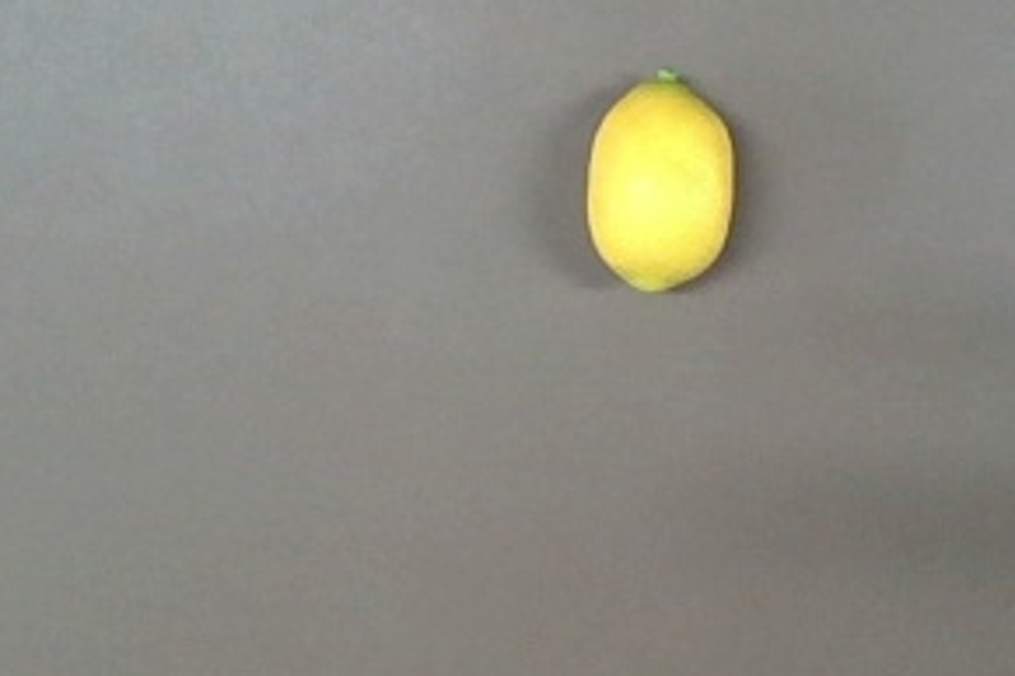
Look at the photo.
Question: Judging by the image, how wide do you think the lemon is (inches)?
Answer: 2.3

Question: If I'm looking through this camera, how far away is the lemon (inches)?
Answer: 21.8

